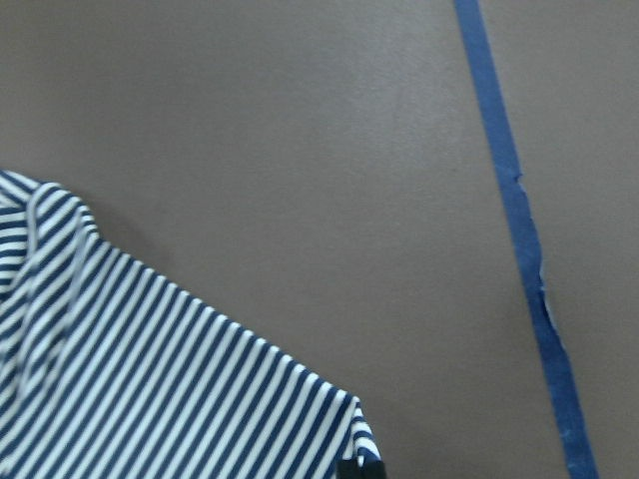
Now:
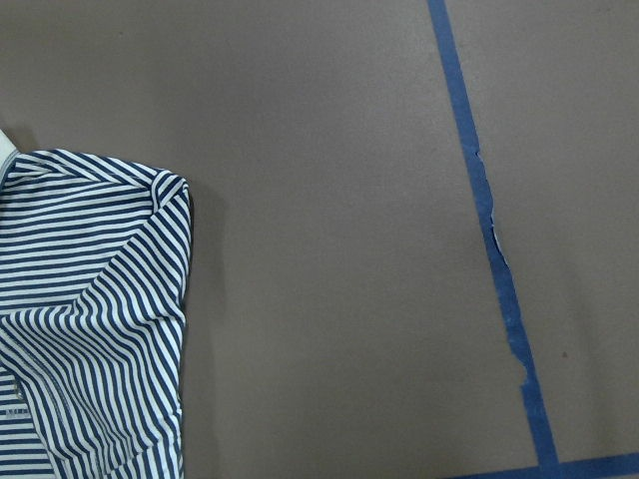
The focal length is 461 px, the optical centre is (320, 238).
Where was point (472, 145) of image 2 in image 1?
[510, 166]
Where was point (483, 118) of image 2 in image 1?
[525, 127]
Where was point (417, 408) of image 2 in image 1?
out of view
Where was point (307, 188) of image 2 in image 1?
[264, 220]
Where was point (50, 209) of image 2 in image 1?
out of view
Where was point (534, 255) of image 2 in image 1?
[603, 335]
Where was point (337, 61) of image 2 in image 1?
[313, 35]
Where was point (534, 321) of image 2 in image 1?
[604, 437]
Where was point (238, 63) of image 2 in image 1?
[166, 31]
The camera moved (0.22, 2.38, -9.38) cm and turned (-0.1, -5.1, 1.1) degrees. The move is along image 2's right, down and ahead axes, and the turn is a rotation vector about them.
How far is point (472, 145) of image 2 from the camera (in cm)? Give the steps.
Same point in image 1: (510, 166)
Lens distortion: small
With the camera's turn undone = (510, 166) rotated by (0.1, 5.1, -1.1) degrees = (559, 158)
Shift in x = 559 - 472 = 87 px
Pixels from centre = 559 - 320 = 239 px
Depth = (focal length * move right - pixels from centre * move ahead) / shift = (461 * 0.22 - 239 * (-9.38)) / 87 = (101.42 - (-2241.82)) / 87 = 2343.24 / 87 = 26.9 cm
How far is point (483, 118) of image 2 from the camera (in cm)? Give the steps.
Same point in image 1: (525, 127)
Lens distortion: small
With the camera's turn undone = (525, 127) rotated by (0.1, 5.1, -1.1) degrees = (574, 117)
Shift in x = 574 - 483 = 91 px
Pixels from centre = 574 - 320 = 254 px
Depth = (focal length * move right - pixels from centre * move ahead) / shift = (461 * 0.22 - 254 * (-9.38)) / 91 = (101.42 - (-2382.52)) / 91 = 2483.94 / 91 = 27.3 cm
